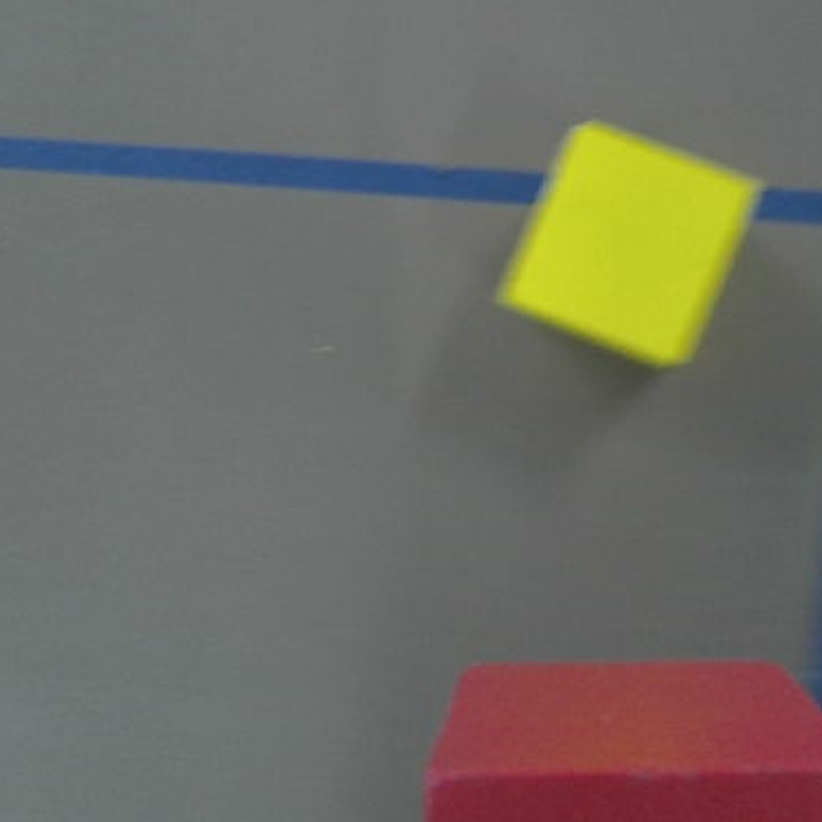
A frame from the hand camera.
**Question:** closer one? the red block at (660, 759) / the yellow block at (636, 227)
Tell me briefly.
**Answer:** It's the red block.

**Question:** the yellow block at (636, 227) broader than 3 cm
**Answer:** Yes.

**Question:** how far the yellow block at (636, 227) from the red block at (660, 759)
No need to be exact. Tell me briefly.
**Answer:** 14 cm or so.

